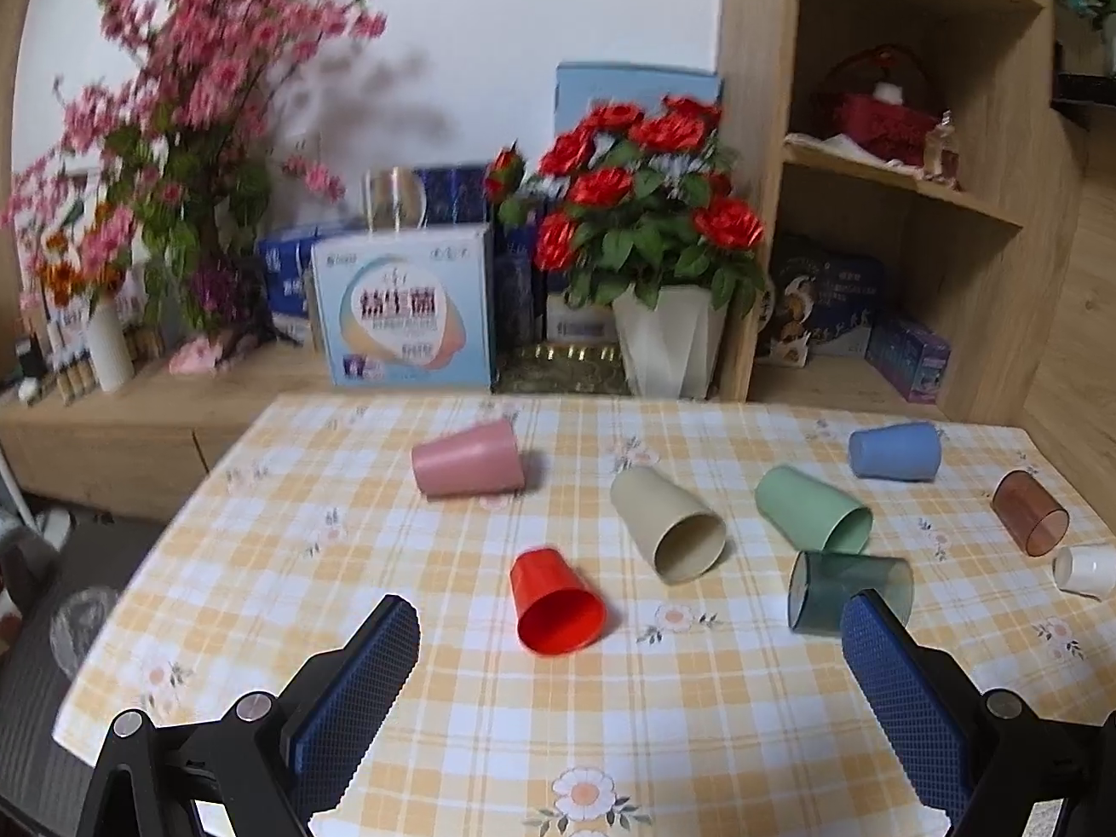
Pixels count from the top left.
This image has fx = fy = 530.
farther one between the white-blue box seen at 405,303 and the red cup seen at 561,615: white-blue box
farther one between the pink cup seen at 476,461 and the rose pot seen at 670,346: rose pot
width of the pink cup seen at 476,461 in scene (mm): 63
